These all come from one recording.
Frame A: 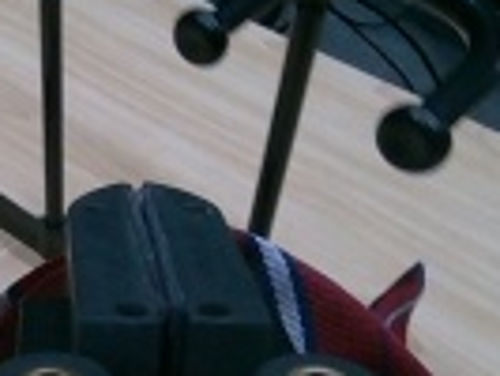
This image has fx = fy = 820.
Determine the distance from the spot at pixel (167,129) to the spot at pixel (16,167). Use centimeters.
I get 9 cm.

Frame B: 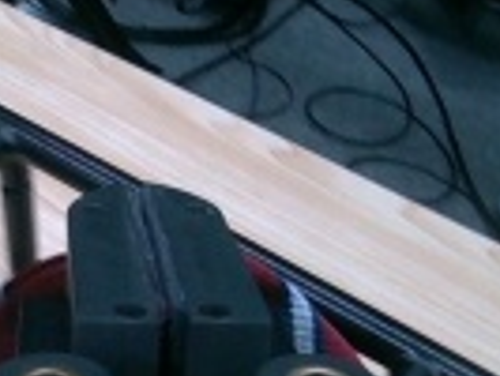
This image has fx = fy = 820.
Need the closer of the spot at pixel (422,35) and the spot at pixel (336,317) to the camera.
Should be the spot at pixel (336,317).

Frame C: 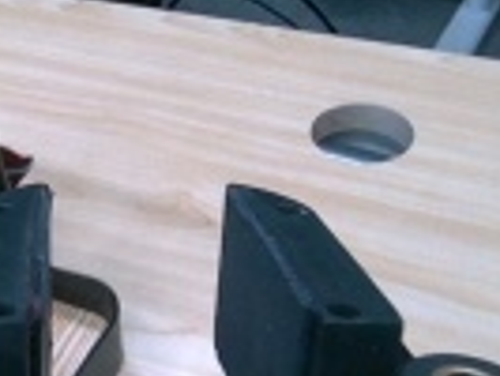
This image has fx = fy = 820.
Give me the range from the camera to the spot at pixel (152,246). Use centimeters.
Roughly 37 cm from the viewpoint.

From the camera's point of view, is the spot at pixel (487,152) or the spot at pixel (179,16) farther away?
The spot at pixel (179,16) is more distant.

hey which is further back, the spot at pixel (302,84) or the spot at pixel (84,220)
The spot at pixel (302,84) is deeper.

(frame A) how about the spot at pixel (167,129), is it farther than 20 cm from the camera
yes

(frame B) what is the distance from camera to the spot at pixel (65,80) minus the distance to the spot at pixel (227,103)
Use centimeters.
Around -107 cm, I think.

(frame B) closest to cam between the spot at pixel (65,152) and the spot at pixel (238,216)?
The spot at pixel (65,152), by the look of it.

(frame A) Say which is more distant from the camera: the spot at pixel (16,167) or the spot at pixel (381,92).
The spot at pixel (381,92) is further away.

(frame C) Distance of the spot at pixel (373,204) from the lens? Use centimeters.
It's roughly 40 cm from the lens.

